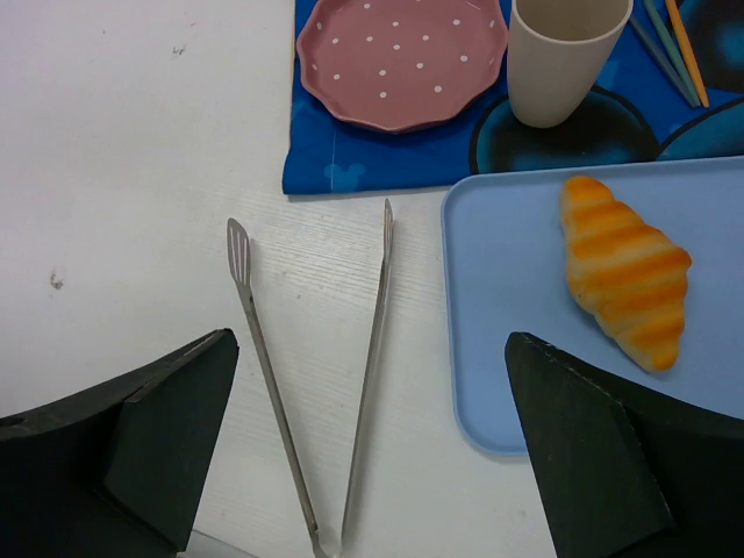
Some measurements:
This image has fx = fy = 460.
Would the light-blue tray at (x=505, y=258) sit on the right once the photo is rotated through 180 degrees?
No.
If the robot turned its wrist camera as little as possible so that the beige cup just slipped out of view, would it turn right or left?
Left.
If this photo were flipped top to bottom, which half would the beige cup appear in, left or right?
Right.
